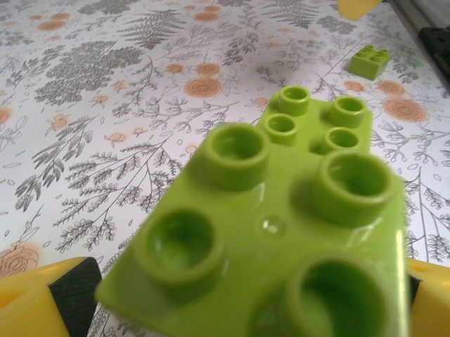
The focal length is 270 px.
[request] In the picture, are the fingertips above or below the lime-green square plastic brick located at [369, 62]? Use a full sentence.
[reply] In the picture, the fingertips are below the lime-green square plastic brick located at [369, 62].
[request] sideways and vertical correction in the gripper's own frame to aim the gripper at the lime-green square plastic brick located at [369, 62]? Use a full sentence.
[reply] In gripper coordinates, pointing the fingers straight at the lime-green square plastic brick located at [369, 62] calls for a shift of 15.1 centimeters to the right and 4.7 centimeters up.
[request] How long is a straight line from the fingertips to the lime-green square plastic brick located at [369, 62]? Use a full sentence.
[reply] Measured at the fingertips, my distance to the lime-green square plastic brick located at [369, 62] is 29.3 centimeters.
